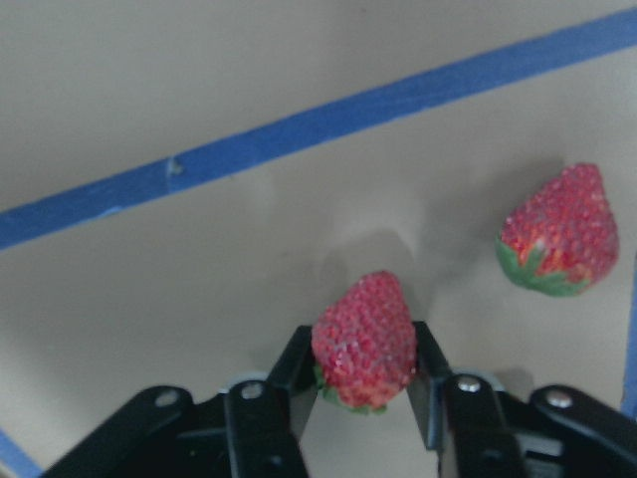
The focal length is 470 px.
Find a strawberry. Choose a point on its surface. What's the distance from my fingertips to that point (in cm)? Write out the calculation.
Where the fingertips would meet: pixel (359, 350), depth ≈ 15.9 cm
Strawberry: pixel (558, 241), depth ≈ 12.3 cm
Forward = object depth - fingertip depth = 12.3 - 15.9 = -3.6 cm
Right of the fingertips ≈ 5.0 cm
Down from the fingertips ≈ -3.8 cm
Total distance = sqrt(forward^2 + right^2 + down^2) = sqrt((-3.6)^2 + 5.0^2 + (-3.8)^2) = 7.2 cm
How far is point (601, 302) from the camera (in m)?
0.169
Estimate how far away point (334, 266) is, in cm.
14.4
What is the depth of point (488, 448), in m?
0.082
